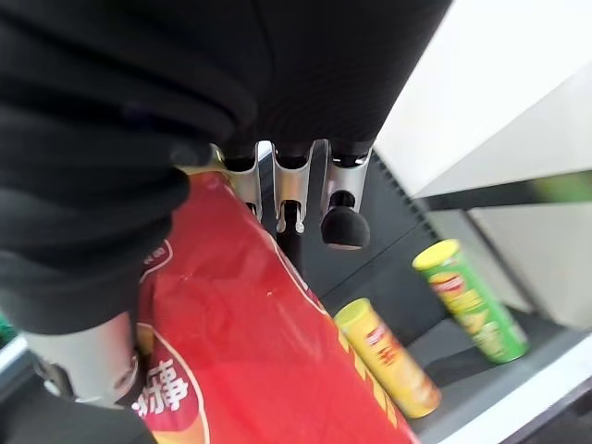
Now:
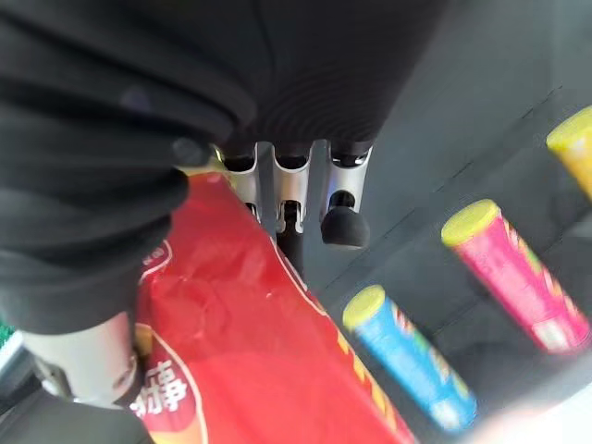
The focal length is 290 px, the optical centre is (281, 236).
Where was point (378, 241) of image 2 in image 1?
hidden
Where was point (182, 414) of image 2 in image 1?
moved
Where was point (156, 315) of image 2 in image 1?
moved
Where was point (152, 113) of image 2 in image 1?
on the gripper
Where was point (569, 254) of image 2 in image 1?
hidden
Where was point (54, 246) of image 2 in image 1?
on the gripper
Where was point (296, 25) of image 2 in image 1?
on the gripper
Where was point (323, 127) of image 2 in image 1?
on the gripper
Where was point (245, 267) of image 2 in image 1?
moved
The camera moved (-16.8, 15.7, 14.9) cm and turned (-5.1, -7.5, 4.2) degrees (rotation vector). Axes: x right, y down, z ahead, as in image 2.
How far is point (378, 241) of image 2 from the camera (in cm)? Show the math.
In image 1: hidden, so can't triangulate
Depth by eye: about 55.6 cm
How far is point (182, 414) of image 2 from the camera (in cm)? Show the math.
In image 1: it moved, so can't triangulate
Depth by eye: about 8.8 cm
